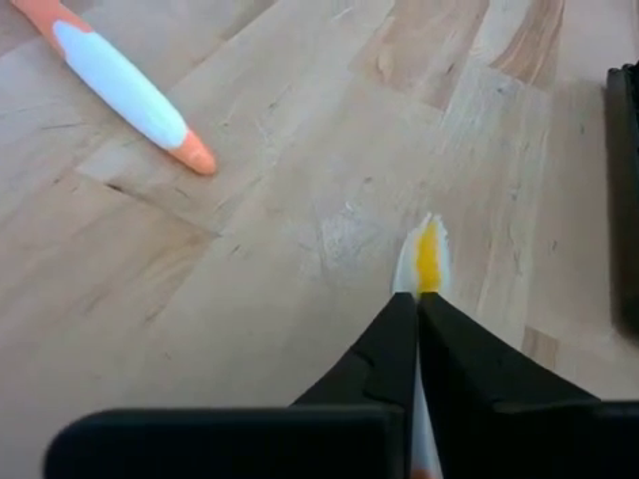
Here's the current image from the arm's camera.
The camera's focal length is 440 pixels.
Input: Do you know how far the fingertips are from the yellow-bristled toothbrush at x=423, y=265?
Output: The yellow-bristled toothbrush at x=423, y=265 lies roughly 0.9 in from the fingertips.
